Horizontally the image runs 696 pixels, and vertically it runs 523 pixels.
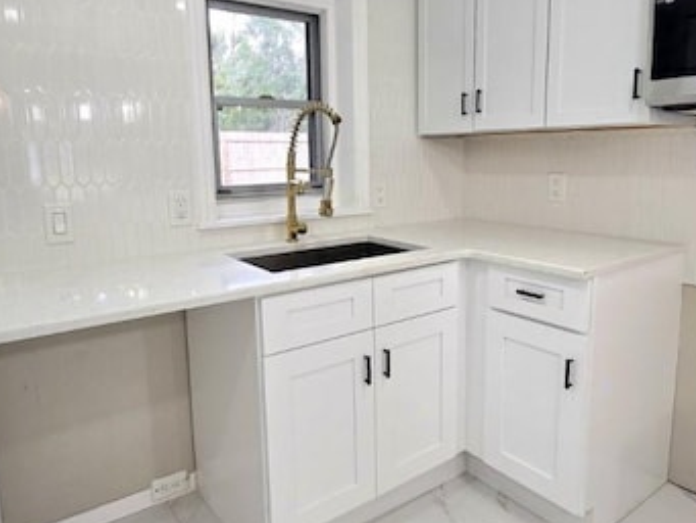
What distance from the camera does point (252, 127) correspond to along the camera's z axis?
237 cm

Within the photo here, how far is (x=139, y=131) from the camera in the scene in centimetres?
187

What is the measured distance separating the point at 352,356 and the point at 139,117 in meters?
1.08

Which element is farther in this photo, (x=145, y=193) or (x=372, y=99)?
(x=372, y=99)

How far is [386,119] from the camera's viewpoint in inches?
98.5

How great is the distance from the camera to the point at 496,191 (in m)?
2.65

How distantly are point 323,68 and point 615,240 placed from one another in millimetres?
1451

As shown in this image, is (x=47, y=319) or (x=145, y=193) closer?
(x=47, y=319)

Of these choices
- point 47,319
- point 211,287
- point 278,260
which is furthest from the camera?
point 278,260

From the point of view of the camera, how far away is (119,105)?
183 centimetres

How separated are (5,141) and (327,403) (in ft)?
4.14

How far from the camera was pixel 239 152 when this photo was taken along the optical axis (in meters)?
2.35

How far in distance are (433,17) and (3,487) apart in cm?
244

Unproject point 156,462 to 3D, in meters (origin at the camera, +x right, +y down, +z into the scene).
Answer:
(-0.71, 0.74, 2.08)

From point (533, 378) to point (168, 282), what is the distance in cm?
121

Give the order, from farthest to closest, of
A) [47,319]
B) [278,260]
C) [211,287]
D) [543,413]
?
1. [278,260]
2. [543,413]
3. [211,287]
4. [47,319]

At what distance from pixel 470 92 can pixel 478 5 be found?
1.16ft

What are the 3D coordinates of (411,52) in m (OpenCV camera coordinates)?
(0.30, -0.99, 2.52)

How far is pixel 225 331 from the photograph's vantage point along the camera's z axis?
1747 millimetres

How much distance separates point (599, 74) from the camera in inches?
71.3

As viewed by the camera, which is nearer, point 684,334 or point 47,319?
point 47,319

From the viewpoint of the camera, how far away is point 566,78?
1.92 meters

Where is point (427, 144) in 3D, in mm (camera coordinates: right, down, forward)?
(397, -585, 2643)
